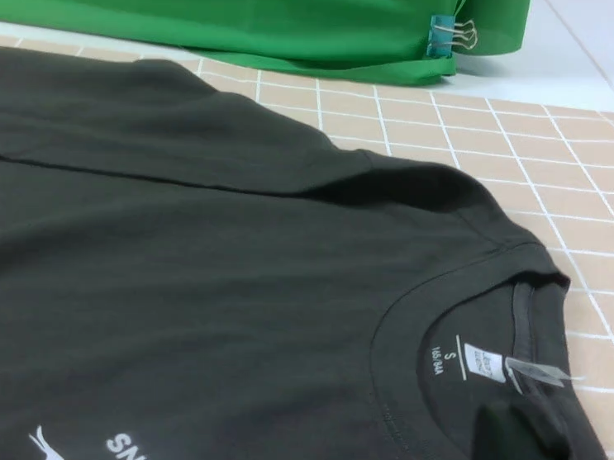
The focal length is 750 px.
Prompt: Which of these two is further from the camera: the binder clip at (449, 33), the neck label at (483, 361)? Tell me briefly.
Response: Farther: the binder clip

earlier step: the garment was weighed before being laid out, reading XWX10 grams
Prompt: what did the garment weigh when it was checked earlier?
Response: XWX10 grams

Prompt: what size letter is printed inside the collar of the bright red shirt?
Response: the shirt is actually dark grey or black, not red, and the letter inside the collar is an s.

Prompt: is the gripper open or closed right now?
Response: can't really tell, since only a blurry dark bit near the bottom right might be part of it.

Prompt: Please tell me the depth of the spot at pixel (312, 229) as seen from the camera. Roughly is fine. Tell me briefly.
Response: Somewhere near 43 cm.

Prompt: I'd like the distance from the camera to the spot at pixel (180, 157). Roughly is fine. Answer in a sentence.
Response: It's roughly 48 cm from the lens.

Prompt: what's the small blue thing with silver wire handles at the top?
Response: it's a binder clip.

Prompt: Tell me which of the spot at pixel (525, 100) and the spot at pixel (292, 215) sits nearer to the lens. Answer in a sentence.
Response: The spot at pixel (292, 215) is the nearer one.

